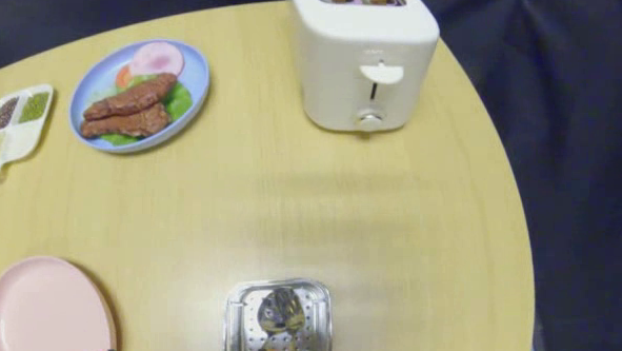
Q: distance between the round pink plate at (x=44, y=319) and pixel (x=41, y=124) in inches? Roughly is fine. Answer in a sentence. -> The direct distance between the round pink plate at (x=44, y=319) and pixel (x=41, y=124) works out to 13 inches.
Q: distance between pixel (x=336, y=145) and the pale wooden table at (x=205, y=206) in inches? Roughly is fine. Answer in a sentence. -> The direct distance between pixel (x=336, y=145) and the pale wooden table at (x=205, y=206) works out to 7 inches.
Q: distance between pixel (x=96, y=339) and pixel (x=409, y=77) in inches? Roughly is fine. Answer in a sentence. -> The direct distance between pixel (x=96, y=339) and pixel (x=409, y=77) works out to 18 inches.
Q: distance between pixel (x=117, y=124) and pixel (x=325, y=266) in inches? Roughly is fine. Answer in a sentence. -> The direct distance between pixel (x=117, y=124) and pixel (x=325, y=266) works out to 12 inches.
